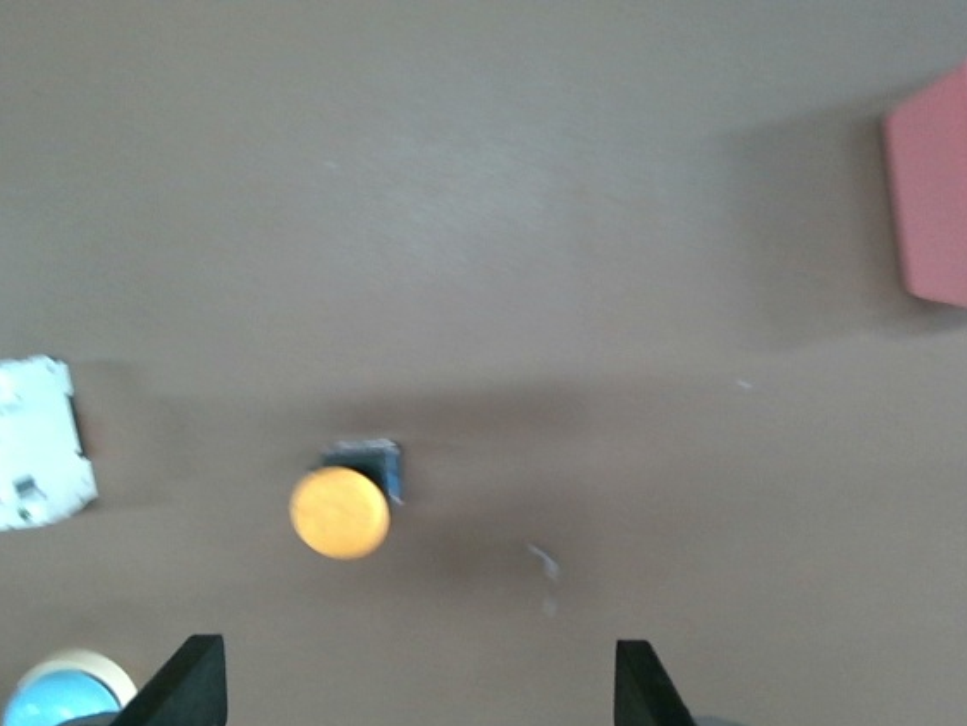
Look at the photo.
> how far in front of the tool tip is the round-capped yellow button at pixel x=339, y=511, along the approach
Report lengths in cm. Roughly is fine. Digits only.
12
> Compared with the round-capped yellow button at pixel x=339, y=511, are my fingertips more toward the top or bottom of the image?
bottom
